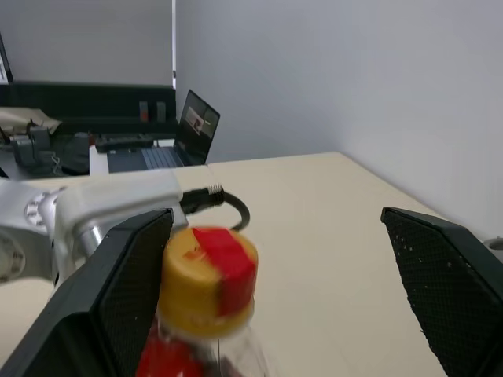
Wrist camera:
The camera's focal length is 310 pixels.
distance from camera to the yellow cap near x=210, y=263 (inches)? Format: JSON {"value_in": 3.2}
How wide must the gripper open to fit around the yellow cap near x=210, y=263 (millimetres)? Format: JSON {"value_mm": 26}
